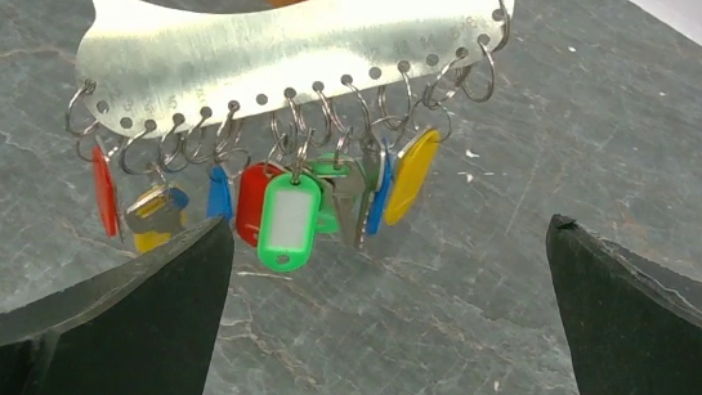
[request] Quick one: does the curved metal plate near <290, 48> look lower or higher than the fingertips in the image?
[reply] Higher
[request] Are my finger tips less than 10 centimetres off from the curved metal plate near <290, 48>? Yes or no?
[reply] Yes
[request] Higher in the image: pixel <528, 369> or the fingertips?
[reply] The fingertips
